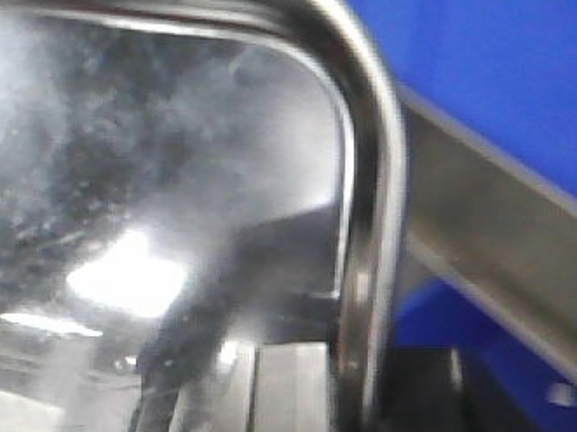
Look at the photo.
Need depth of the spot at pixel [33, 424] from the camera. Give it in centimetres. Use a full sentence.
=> The z-distance from the camera to the spot at pixel [33, 424] is 14.9 centimetres.
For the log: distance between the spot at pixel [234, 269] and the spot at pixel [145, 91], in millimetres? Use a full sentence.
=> The straight-line distance between the spot at pixel [234, 269] and the spot at pixel [145, 91] is 34 millimetres.
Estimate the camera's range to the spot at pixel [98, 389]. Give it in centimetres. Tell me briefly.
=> The spot at pixel [98, 389] sits 15.0 centimetres from the camera.
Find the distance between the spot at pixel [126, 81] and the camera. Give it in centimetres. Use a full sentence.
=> From the lens, the spot at pixel [126, 81] is about 14.8 centimetres away.
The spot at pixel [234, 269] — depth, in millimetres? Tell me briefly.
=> The depth of the spot at pixel [234, 269] is 148 millimetres.
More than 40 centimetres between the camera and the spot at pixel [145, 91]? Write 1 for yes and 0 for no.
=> 0
